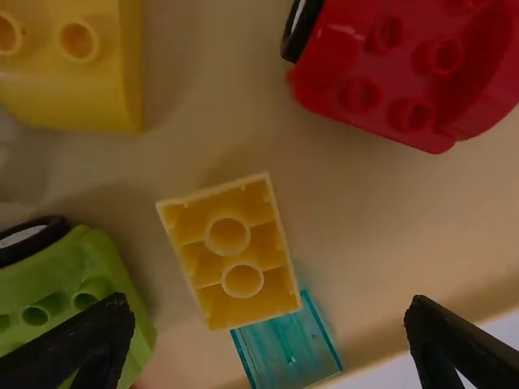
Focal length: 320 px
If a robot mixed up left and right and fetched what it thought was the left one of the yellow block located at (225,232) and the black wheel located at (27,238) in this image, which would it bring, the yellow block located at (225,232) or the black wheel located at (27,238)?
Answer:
The yellow block.
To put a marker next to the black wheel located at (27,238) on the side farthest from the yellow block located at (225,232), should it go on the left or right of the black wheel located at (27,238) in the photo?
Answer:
Left.
